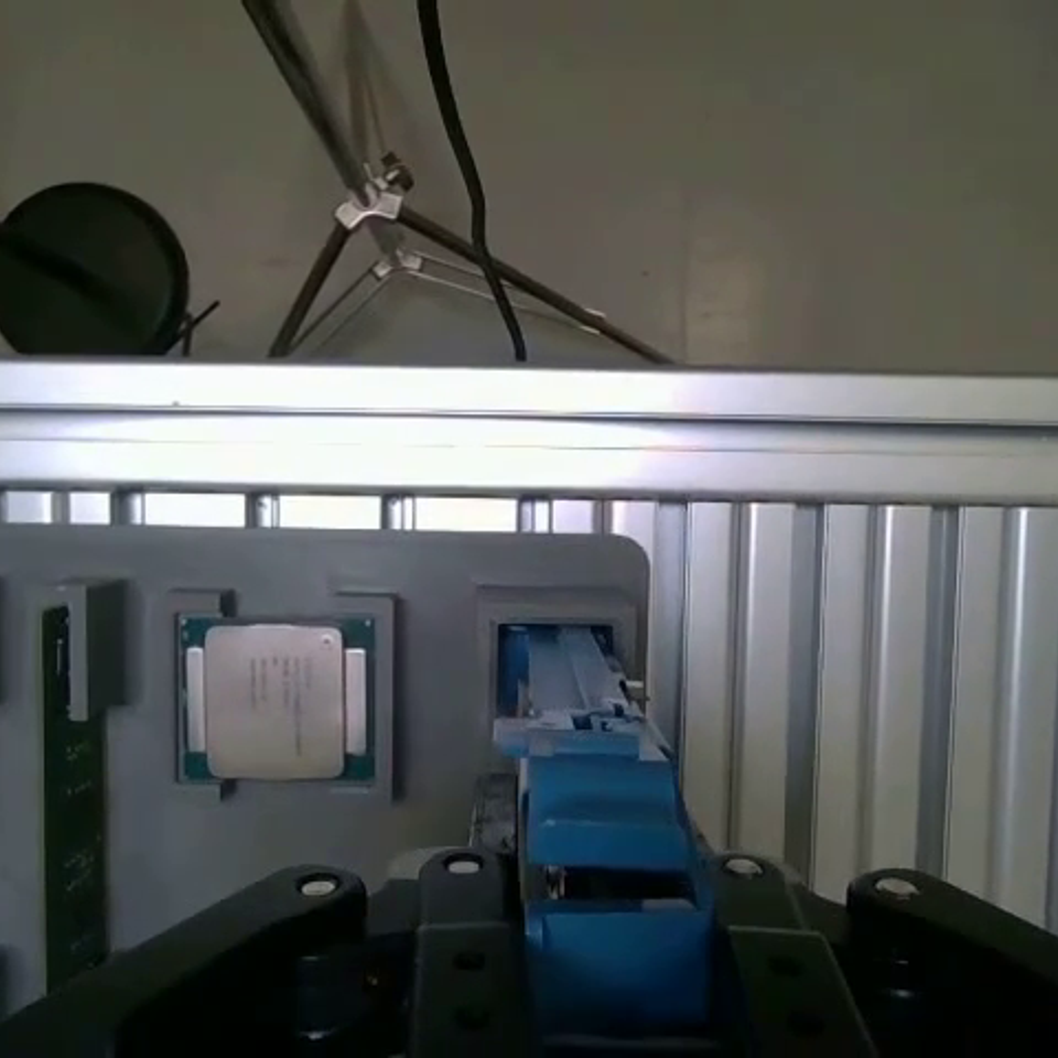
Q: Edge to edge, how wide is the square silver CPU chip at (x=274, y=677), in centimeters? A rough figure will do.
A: 4 cm.
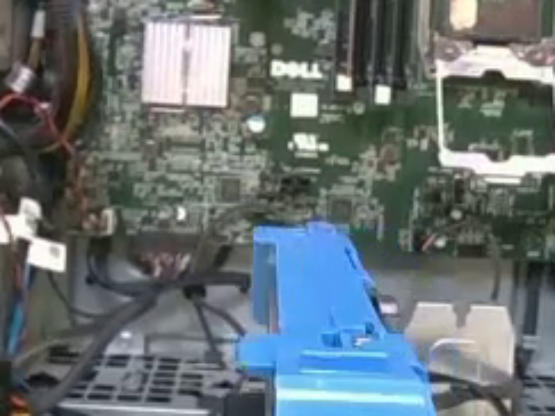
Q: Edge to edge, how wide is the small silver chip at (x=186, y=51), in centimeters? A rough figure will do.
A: 4 cm.
